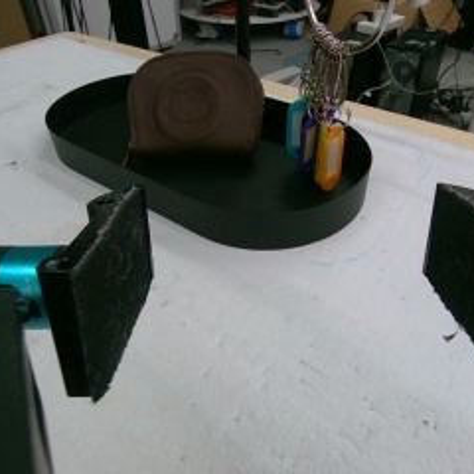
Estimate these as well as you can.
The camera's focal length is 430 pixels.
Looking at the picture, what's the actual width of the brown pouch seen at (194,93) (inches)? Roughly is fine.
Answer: 4 in
